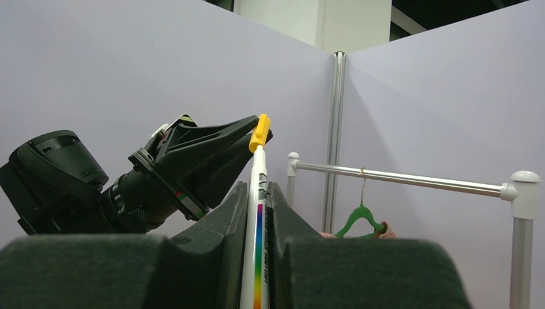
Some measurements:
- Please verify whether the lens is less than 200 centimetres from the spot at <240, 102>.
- Yes.
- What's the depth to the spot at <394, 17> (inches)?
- Maybe 104.2 inches.
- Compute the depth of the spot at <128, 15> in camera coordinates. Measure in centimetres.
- 59.5 centimetres or so.
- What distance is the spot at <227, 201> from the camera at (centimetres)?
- I'd say 11.0 centimetres.
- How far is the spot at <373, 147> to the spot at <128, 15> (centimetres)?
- About 73.6 centimetres apart.
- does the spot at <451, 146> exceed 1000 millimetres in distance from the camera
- No.
